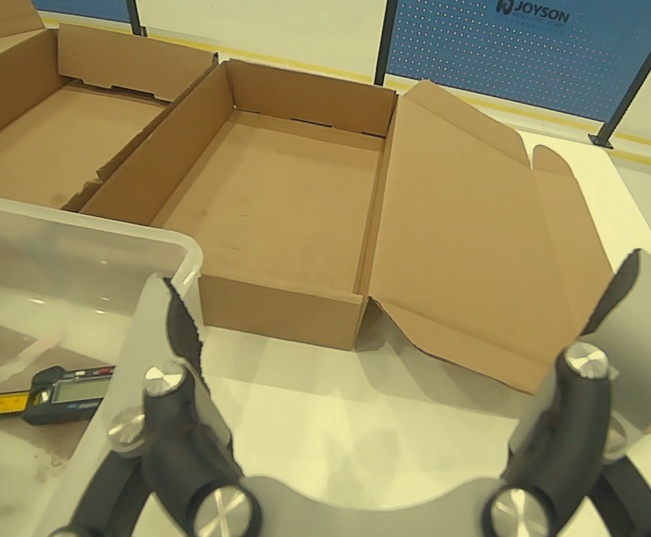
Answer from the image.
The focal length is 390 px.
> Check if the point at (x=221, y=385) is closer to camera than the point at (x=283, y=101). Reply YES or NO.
YES
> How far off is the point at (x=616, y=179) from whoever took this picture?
It's about 19 inches away.
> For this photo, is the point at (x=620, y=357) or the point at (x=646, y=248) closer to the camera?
The nearer one is the point at (x=620, y=357).
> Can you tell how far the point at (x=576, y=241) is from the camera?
Close to 16 inches.
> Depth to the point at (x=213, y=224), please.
Its depth is about 15 inches.
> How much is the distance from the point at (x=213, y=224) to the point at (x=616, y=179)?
Around 21 inches.
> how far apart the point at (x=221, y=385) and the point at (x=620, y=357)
10 inches or so.
